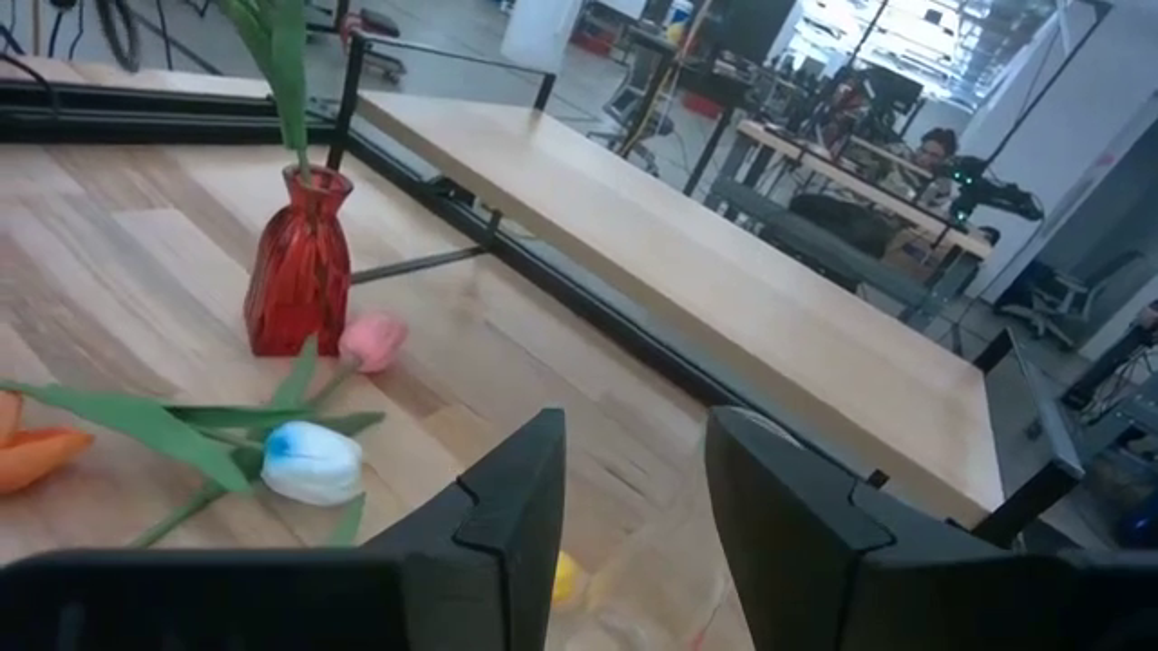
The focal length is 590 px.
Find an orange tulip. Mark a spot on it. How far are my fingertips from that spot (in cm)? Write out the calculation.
Where the fingertips would meet: pixel (637, 427), depth: about 10.9 cm
Orange tulip: pixel (38, 451), depth: about 23.5 cm
Forward = object depth - fingertip depth = 23.5 - 10.9 = 12.6 cm
Right of the fingertips: about -23.0 cm
Down from the fingertips: about 3.1 cm
Total distance = sqrt(forward^2 + right^2 + down^2) = sqrt(12.6^2 + (-23.0)^2 + 3.1^2) = 26.4 cm
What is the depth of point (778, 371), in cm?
26.3
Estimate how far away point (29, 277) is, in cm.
32.9
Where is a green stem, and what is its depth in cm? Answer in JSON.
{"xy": [210, 490], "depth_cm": 26.7}
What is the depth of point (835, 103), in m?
3.024
